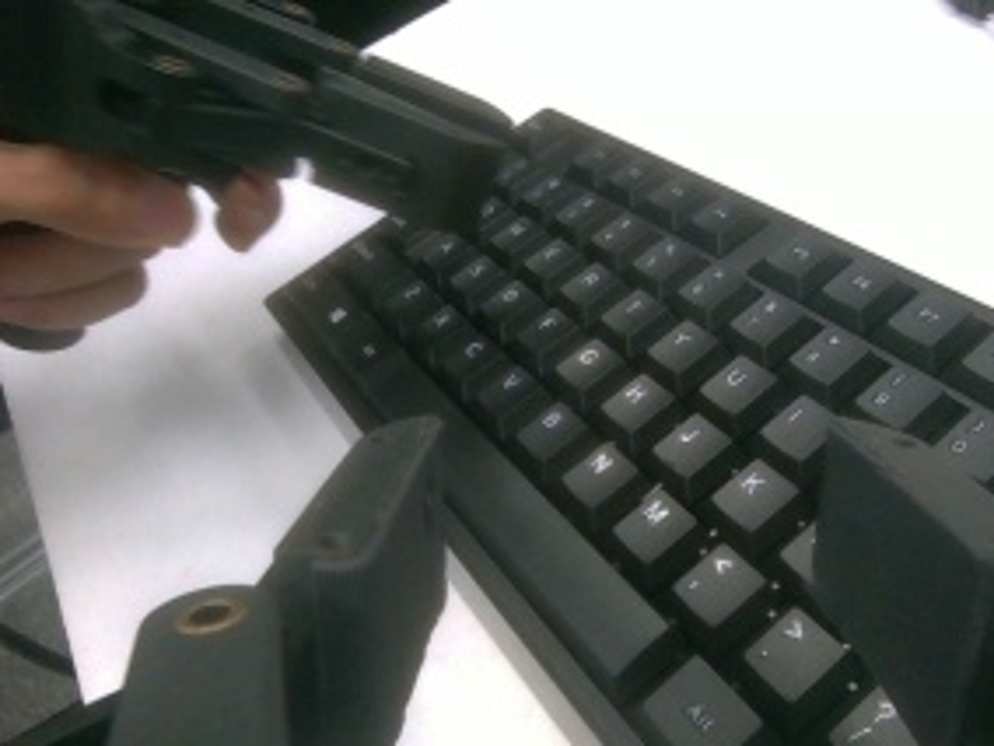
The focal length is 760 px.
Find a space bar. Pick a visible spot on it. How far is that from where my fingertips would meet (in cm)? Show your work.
Where the fingertips would meet: at (622, 464), depth ~ 11.2 cm
Space bar: at (593, 607), depth ~ 15.2 cm
Ahead = object depth - fingertip depth = 15.2 - 11.2 = 4.0 cm
Right of the fingertips ~ -0.3 cm
Down from the fingertips ~ 3.1 cm
Distance = sqrt(ahead**2 + right**2 + down**2) = sqrt(4.0**2 + (-0.3)**2 + 3.1**2) = 5.1 cm
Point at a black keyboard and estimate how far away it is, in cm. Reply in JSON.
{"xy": [638, 337], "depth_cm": 19.4}
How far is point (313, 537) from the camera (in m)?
0.071
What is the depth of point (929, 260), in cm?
21.3
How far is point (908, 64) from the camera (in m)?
0.278
